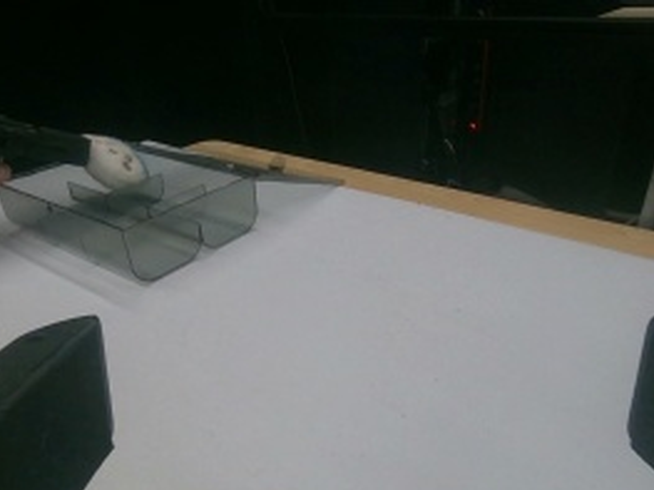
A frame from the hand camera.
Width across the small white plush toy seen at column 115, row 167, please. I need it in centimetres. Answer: About 4.3 cm, judging by the image.
